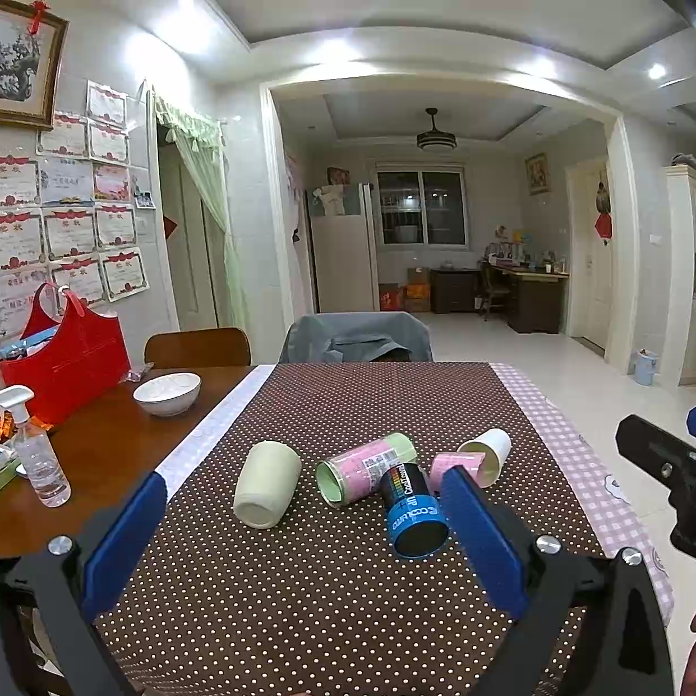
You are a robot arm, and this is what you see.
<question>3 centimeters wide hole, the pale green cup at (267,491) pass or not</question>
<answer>No.</answer>
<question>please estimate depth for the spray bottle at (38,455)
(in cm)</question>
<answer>44</answer>
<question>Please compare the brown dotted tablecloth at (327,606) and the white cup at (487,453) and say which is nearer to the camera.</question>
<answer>brown dotted tablecloth</answer>
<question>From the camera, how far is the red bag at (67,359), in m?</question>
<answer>0.79</answer>
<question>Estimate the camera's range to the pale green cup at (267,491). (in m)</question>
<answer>0.40</answer>
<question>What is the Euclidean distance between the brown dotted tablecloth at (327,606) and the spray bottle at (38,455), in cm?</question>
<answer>49</answer>
